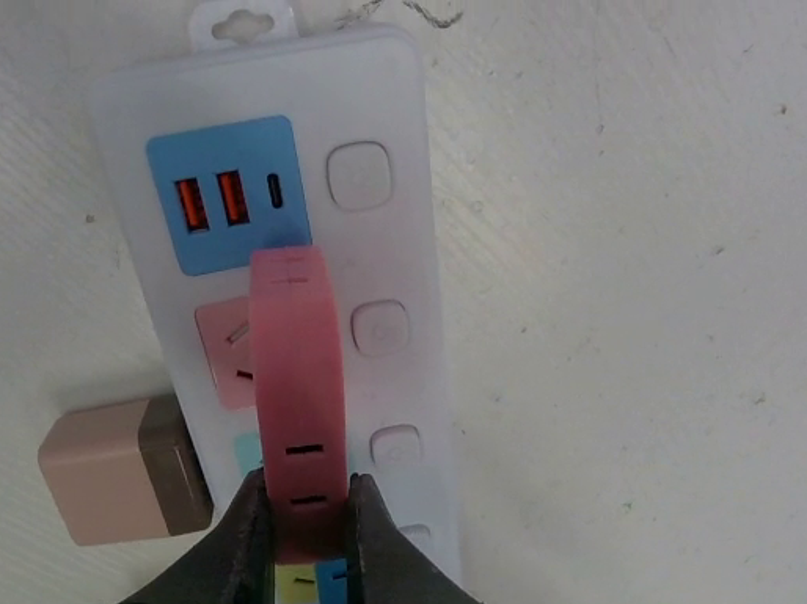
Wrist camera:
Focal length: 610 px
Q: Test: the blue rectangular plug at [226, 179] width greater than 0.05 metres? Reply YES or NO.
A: NO
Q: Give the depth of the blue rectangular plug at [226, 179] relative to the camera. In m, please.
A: 0.135 metres
